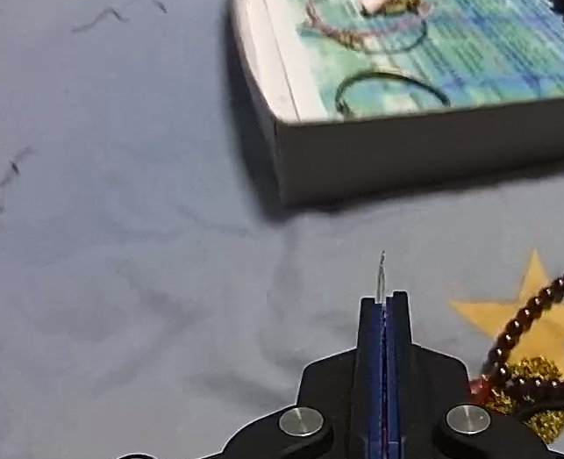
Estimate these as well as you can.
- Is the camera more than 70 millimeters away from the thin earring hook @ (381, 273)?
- Yes.
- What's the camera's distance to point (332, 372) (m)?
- 0.102 meters, roughly.
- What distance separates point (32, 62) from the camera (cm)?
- That's 26.0 centimeters.
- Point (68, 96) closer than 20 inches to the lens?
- Yes.
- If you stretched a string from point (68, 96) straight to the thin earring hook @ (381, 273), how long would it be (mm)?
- Roughly 169 millimeters in a straight line.
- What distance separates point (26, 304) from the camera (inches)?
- About 6.2 inches from the camera.
